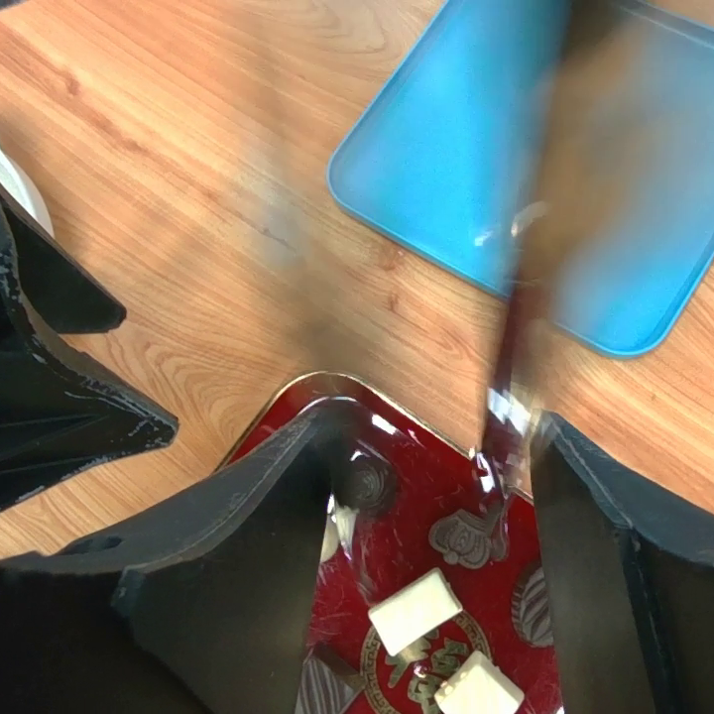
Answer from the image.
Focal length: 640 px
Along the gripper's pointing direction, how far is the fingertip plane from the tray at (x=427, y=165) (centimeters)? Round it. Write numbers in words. twenty centimetres
